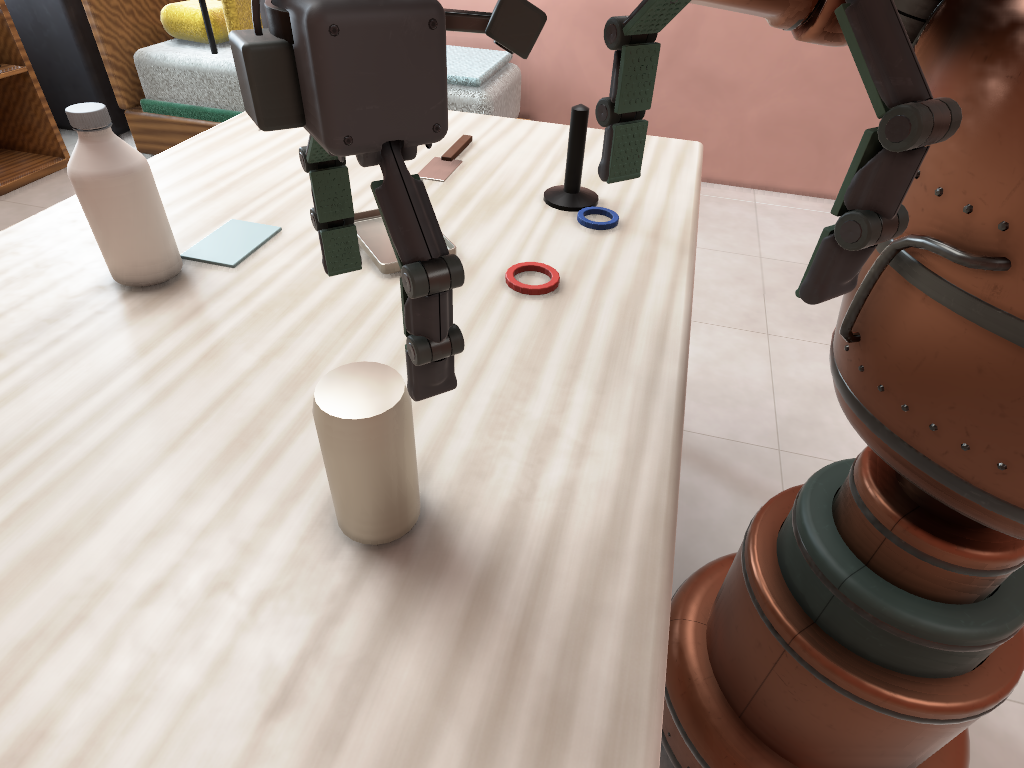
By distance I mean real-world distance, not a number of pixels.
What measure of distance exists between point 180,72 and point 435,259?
340.8 cm

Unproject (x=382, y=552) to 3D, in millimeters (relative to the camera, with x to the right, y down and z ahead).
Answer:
(-112, 146, 530)

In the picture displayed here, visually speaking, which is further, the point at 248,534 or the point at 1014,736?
the point at 1014,736

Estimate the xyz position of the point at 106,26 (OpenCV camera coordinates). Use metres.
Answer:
(-1.921, -1.694, 2.904)

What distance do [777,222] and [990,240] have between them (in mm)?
2703

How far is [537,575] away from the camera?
518mm

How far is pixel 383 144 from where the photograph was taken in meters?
0.280

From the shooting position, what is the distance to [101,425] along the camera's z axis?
63.2 centimetres

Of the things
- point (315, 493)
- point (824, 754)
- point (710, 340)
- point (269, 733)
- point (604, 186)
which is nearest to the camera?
point (269, 733)

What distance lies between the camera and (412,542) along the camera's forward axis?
21.20 inches

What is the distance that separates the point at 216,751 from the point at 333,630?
0.104 metres

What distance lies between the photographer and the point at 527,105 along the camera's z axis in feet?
10.719

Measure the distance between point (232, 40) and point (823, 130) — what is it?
10.991ft

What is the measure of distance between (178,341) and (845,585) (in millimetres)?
887

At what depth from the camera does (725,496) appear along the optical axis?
1618 mm

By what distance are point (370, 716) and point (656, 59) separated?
0.456 metres

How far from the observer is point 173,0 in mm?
3246

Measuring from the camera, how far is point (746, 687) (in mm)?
960

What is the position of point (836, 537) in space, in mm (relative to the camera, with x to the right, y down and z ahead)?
(437, 207, 826)

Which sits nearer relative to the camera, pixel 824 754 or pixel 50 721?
pixel 50 721

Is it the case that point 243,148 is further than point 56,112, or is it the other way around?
point 56,112

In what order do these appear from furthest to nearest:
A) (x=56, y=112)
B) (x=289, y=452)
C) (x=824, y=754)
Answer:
(x=56, y=112) > (x=824, y=754) > (x=289, y=452)

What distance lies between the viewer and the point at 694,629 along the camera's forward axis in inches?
43.97
